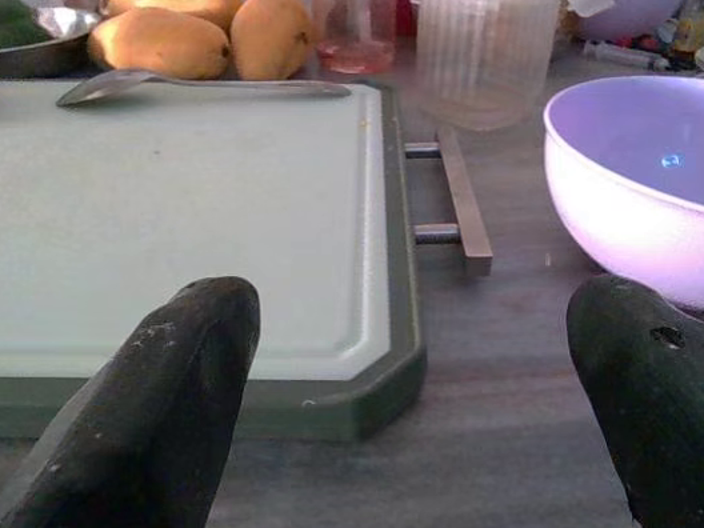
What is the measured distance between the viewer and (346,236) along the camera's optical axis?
0.22m

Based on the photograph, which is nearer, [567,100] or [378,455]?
[378,455]

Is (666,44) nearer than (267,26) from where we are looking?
No

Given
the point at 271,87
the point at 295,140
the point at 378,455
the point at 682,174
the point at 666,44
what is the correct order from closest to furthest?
the point at 378,455, the point at 682,174, the point at 295,140, the point at 271,87, the point at 666,44

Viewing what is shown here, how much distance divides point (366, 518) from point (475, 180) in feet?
0.65

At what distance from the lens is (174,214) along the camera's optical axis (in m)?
0.23

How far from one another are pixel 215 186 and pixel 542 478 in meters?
0.19

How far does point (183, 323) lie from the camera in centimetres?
7.5

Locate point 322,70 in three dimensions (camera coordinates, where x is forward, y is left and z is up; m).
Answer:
(0.450, 0.024, 0.160)

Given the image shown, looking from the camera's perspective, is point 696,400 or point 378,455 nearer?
point 696,400

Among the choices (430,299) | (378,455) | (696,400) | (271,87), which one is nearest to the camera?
(696,400)

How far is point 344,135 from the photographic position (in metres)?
0.30

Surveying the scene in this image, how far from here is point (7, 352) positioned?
0.17m

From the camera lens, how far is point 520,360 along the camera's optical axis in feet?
0.60

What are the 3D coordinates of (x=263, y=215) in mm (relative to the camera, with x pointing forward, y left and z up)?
(232, 38, 21)

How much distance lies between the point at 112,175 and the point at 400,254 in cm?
15.2

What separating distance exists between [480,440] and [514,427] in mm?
12

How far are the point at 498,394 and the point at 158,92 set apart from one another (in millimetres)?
300

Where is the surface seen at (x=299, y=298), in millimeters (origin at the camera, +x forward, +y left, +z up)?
(186, 18, -12)

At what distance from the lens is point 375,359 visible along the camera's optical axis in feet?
0.53

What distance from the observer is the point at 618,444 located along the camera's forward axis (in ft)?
0.26

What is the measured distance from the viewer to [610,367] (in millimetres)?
81

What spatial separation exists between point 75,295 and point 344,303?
9.4cm
